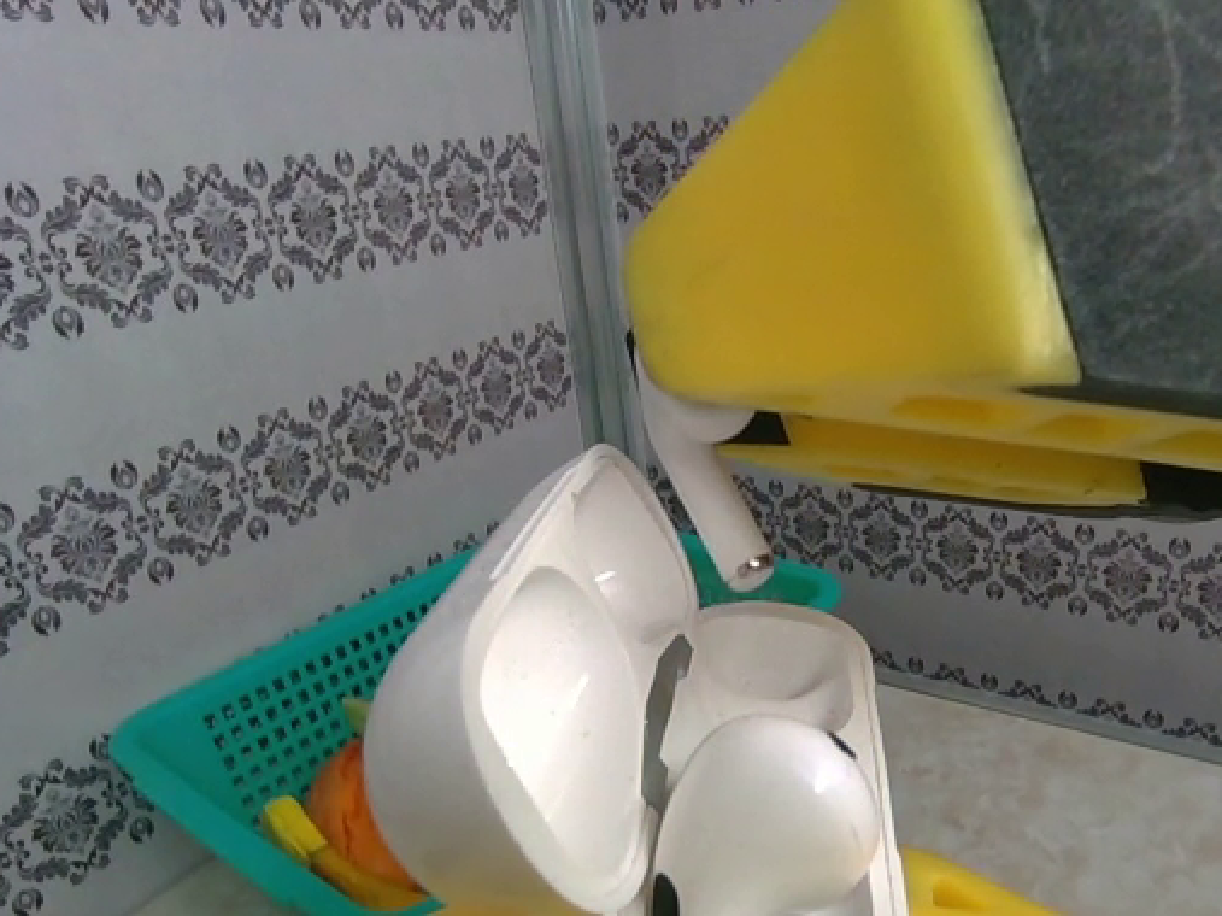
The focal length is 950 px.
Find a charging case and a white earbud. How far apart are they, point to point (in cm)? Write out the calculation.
Charging case: pixel (504, 736), depth ~ 5.9 cm
White earbud: pixel (767, 832), depth ~ 6.1 cm
Difference across the image ~ 1.8 cm
Depth difference = 6.1 - 5.9 = 0.2 cm
Distance = sqrt(difference across the image**2 + depth difference**2) = sqrt(1.8**2 + 0.2**2) = 1.8 cm
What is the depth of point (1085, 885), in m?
0.49
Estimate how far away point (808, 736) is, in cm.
6.4
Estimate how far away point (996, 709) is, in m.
0.68
